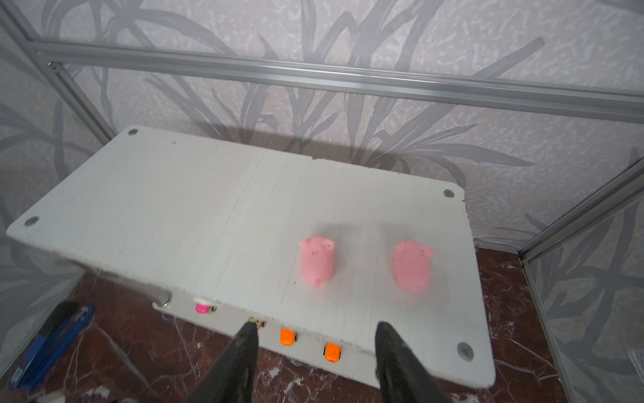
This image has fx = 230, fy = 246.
> Which side of the image, right or left, is farther from the blue stapler?
right
> Would a robot that believes the pink pig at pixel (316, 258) is further left than the blue stapler in this view be mistaken?
yes
> Which side should I shove the top board at pixel (189, 213) from, right or left, so it slides out of the frame across the more distant side edge?
left
> Suppose the right arm holds the pink pig and the left arm holds the top board at pixel (189, 213), each across its width. Which arm has its fingers closer together, left arm or right arm?
right arm
> In a list sorted by increasing x-coordinate, would an object exactly at the image centre come before or after the top board at pixel (189, 213)?
after
